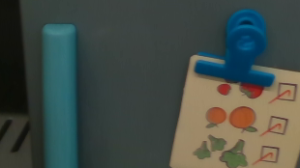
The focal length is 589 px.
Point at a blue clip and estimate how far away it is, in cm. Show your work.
Pixel: (240, 47)
Edge pixels: (233, 81), (247, 9)
Size in the image = √((247 - 233)² + (81 - 9)²) = 73 px
Actual size ≈ 4.4 cm
Distance = focal length × actual size / size in the image = 589 × 4.4 / 73 = 35.5 cm
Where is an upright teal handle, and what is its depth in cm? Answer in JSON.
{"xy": [60, 140], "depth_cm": 35.4}
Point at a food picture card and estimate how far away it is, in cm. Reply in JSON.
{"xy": [247, 124], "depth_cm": 36.3}
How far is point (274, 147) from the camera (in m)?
0.368
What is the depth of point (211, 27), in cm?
35.0
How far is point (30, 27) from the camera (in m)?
0.350
